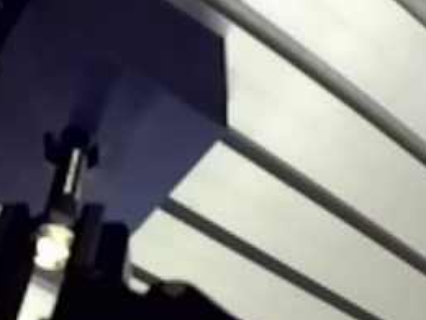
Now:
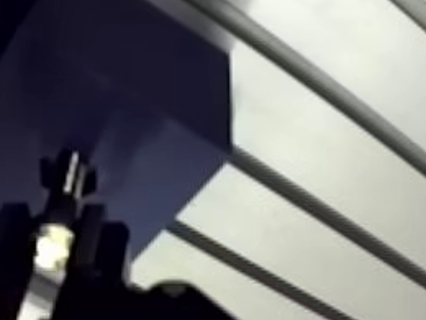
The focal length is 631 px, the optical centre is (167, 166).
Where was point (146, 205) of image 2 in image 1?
[142, 182]
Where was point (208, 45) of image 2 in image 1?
[204, 28]
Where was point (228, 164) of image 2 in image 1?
[222, 144]
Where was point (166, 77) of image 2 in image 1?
[163, 55]
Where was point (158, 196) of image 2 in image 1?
[153, 172]
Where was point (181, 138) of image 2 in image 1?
[177, 111]
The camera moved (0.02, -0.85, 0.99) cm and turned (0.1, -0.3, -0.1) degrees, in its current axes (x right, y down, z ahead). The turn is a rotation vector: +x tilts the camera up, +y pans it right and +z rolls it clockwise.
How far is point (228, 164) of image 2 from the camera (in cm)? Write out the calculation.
Match in image 1: (222, 144)
Lens distortion: small
With the camera's turn undone = (222, 144) rotated by (-0.1, 0.3, 0.1) degrees = (225, 145)
Parallax in y = 145 - 164 = -19 px
Pixels from centre = 145 - 166 = -21 px
Depth = (focal length * move down - pixels from centre * move ahead) / parallax = (631 * (-0.85) - (-21) * 0.99) / (-19) = (-536.35 - (-20.79)) / (-19) = -515.56 / (-19) = 27.1 cm
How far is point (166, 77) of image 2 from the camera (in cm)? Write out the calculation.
Match in image 1: (163, 55)
Lens distortion: small
With the camera's turn undone = (163, 55) rotated by (-0.1, 0.3, 0.1) degrees = (166, 56)
Parallax in y = 56 - 77 = -21 px
Pixels from centre = 56 - 166 = -110 px
Depth = (focal length * move down - pixels from centre * move ahead) / parallax = (631 * (-0.85) - (-110) * 0.99) / (-21) = (-536.35 - (-108.9)) / (-21) = -427.45 / (-21) = 20.4 cm
